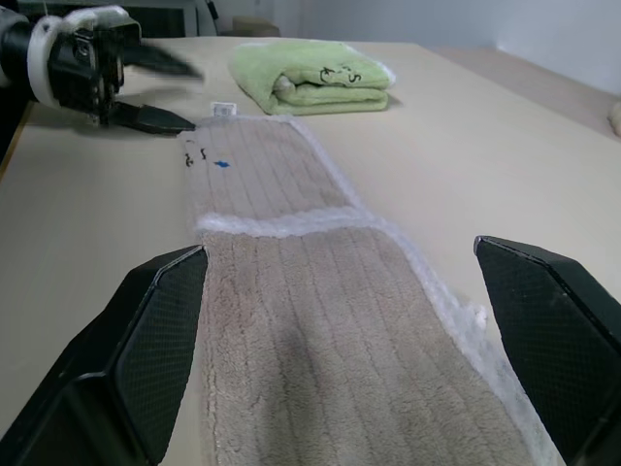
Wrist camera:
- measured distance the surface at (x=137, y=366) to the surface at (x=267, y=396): 4.1 inches
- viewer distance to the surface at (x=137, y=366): 2.4 inches
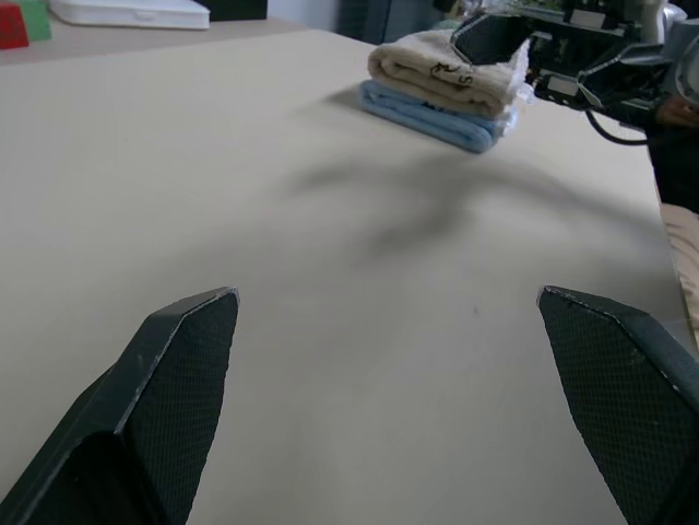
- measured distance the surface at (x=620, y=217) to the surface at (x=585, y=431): 13.3 inches
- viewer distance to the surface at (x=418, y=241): 10.4 inches
